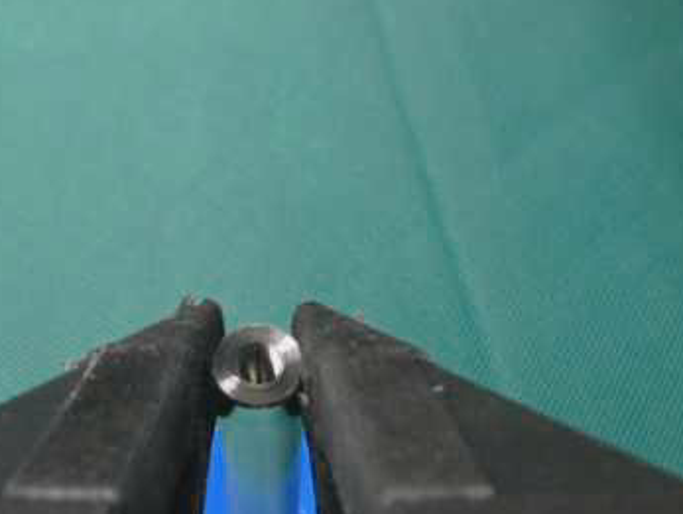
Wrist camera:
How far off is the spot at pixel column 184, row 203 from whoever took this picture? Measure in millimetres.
about 305 millimetres
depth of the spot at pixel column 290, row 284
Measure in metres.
about 0.297 metres
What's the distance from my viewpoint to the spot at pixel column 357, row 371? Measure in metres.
about 0.122 metres
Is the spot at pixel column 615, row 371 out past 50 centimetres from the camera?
no
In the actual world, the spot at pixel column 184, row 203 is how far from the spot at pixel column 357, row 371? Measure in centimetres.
about 18.8 centimetres
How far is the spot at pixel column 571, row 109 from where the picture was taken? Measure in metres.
about 0.339 metres
